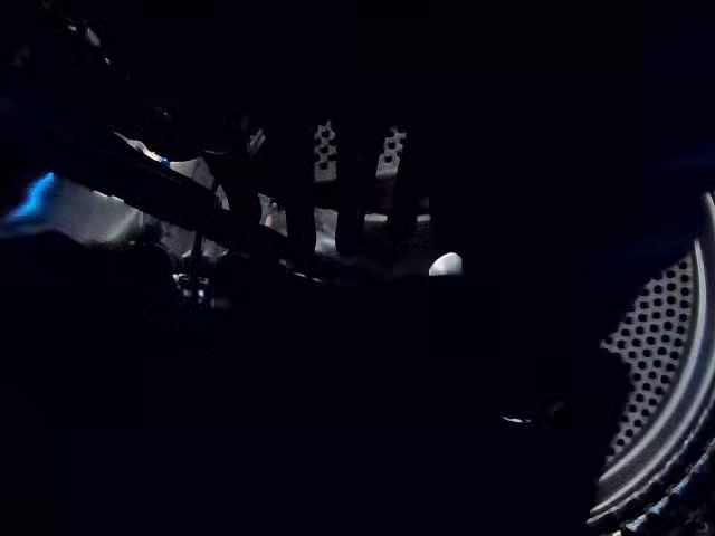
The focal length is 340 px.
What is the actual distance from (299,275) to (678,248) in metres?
0.14

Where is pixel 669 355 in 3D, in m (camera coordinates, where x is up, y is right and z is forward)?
(-0.081, 0.315, 0.348)

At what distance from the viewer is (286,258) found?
0.13m

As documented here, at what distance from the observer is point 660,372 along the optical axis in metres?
0.35

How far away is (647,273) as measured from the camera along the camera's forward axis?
123 mm

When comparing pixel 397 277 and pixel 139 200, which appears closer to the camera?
pixel 139 200

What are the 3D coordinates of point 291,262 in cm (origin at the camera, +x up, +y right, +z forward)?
(0.6, -2.9, 13.1)

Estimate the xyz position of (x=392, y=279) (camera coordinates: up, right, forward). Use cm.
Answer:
(-0.1, 1.1, 14.4)

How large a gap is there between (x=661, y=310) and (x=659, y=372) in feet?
0.21

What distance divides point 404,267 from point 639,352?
0.36m

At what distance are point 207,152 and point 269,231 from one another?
3.6cm

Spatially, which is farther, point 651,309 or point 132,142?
point 651,309

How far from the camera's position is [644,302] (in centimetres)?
35.4

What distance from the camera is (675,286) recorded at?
33.7cm

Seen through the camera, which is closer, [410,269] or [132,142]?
[132,142]

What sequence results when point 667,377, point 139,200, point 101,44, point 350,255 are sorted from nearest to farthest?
point 101,44
point 139,200
point 350,255
point 667,377

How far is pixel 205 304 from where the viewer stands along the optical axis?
165 mm

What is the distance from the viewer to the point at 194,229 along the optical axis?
10.5 cm

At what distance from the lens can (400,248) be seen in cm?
14.2

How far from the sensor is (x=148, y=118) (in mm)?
80

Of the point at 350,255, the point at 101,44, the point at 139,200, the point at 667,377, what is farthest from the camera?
the point at 667,377
